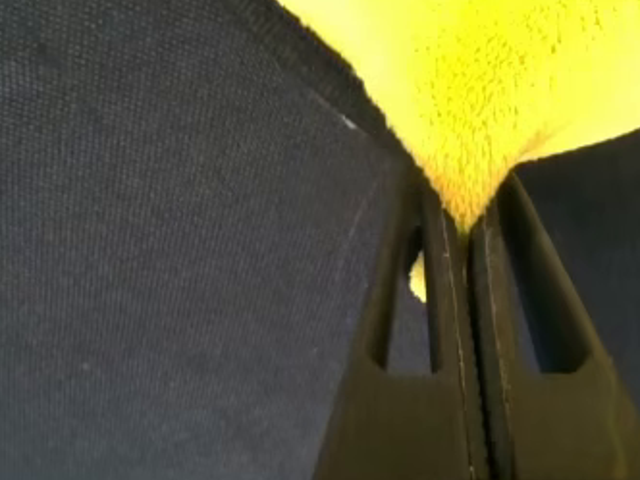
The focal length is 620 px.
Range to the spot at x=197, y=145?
~20.0 cm
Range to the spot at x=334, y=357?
~24.9 cm
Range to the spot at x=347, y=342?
~24.5 cm
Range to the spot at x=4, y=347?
~25.0 cm
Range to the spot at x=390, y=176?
~20.3 cm
